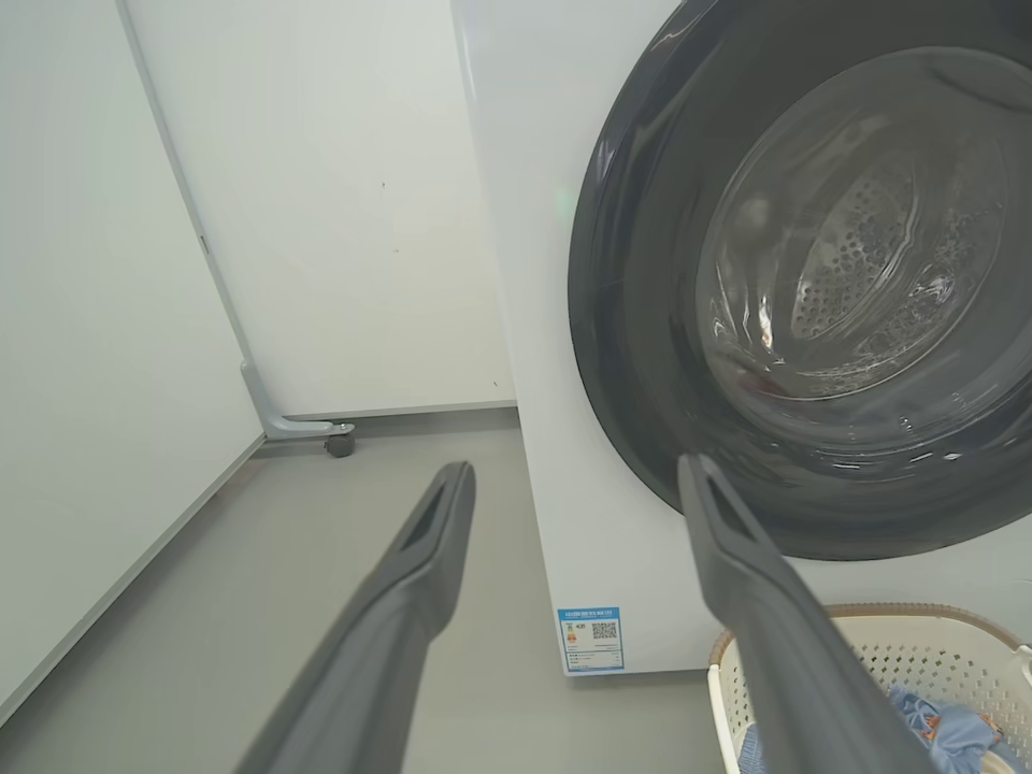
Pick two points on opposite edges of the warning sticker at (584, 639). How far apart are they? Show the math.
Real span ≈ 6.6 cm
Endpoints: (562, 640), (620, 638)
Span in pixels = √((620 − 562)² + (640 − 638)²) = 58 px
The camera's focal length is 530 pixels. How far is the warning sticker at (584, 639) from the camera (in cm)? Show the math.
Depth = focal length × real span / span in pixels = 530 × 6.6 / 58 = 60.3 cm
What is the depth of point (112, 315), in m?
0.79
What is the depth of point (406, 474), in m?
1.09
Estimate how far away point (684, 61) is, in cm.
31.6
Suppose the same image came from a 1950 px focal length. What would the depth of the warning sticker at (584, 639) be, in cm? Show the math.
Depth = focal length × real span / span in pixels = 1950 × 6.6 / 58 = 221.9 cm
